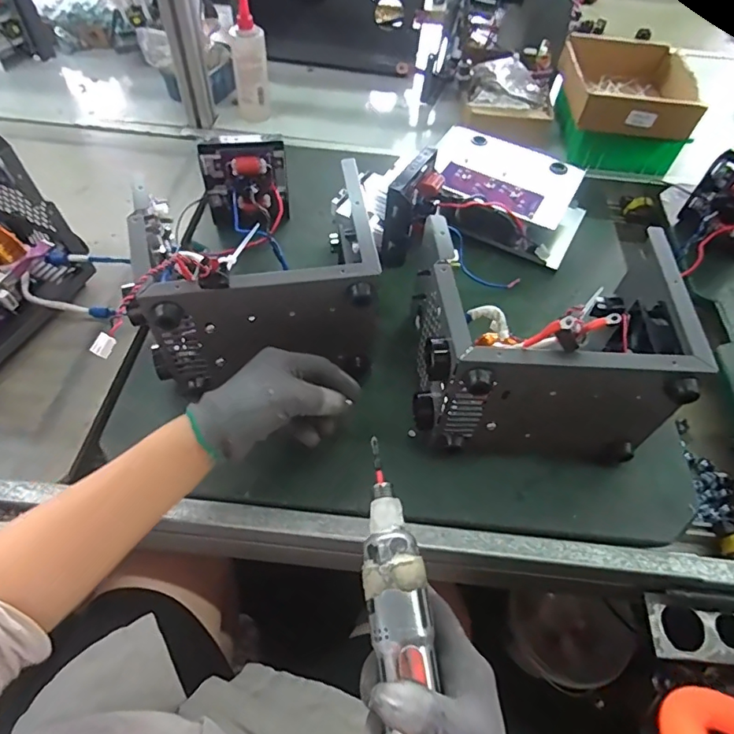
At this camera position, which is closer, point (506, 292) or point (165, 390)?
point (165, 390)

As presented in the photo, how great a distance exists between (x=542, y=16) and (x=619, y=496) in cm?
92.5

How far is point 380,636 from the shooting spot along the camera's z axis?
314mm

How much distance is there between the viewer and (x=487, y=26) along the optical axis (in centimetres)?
93.0

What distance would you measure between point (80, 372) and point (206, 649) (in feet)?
1.097

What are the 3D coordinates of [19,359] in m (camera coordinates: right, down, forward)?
(-0.383, -0.008, 0.549)

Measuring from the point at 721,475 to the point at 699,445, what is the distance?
0.046m

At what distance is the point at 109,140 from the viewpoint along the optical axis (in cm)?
81.0

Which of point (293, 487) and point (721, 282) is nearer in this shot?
point (293, 487)

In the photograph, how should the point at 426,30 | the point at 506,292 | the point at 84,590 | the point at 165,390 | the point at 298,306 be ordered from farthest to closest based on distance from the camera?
the point at 426,30 > the point at 506,292 > the point at 165,390 > the point at 298,306 > the point at 84,590

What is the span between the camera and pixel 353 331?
1.682ft

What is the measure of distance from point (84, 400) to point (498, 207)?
0.528 meters

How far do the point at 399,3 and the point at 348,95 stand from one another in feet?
0.610

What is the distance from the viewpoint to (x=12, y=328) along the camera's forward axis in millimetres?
552

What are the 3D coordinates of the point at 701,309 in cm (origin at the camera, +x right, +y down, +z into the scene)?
(44.4, -7.7, 66.1)

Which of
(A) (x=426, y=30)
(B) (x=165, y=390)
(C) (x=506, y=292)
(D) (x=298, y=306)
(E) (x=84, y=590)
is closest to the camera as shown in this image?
(E) (x=84, y=590)

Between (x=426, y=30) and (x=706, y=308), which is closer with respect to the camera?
(x=706, y=308)

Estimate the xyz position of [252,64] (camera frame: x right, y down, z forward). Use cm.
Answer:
(-18.1, -47.8, 78.5)

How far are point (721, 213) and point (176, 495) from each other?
746 mm

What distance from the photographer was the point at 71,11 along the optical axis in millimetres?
940

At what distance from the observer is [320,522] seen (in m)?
0.465

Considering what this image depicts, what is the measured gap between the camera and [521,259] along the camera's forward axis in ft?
2.227

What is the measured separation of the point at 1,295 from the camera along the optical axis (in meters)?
0.529
